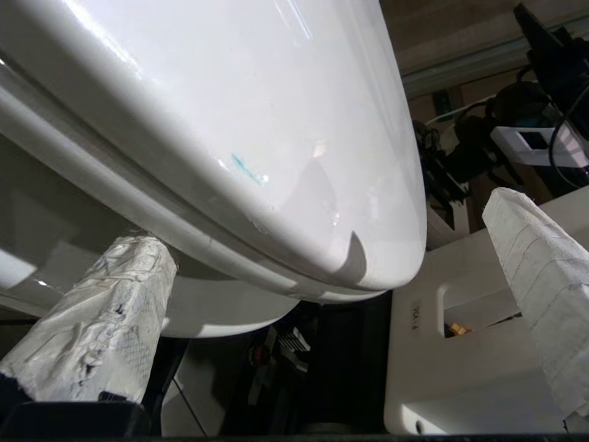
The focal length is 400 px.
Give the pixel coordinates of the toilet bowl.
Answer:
[226, 307]

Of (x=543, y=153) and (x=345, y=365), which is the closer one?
(x=345, y=365)

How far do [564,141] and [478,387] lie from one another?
0.405 m

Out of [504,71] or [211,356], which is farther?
[504,71]

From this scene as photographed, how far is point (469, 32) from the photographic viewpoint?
123.6 centimetres

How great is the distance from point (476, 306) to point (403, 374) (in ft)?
0.308

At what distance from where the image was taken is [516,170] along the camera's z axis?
1.891 ft

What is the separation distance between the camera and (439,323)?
0.364 m

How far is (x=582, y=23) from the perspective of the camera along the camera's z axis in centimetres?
114.2

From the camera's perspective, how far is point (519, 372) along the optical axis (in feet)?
0.932

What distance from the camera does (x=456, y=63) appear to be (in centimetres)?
127.2

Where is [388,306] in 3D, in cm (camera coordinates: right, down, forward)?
(10.2, 9.3, 43.0)

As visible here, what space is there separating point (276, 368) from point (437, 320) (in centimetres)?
27.8

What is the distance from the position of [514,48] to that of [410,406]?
1244 millimetres

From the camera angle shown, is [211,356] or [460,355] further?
[211,356]

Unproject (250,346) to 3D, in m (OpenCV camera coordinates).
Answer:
(-0.056, 0.160, 0.504)

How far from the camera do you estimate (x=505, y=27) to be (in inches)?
47.23

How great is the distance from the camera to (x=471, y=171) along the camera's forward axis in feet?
1.972
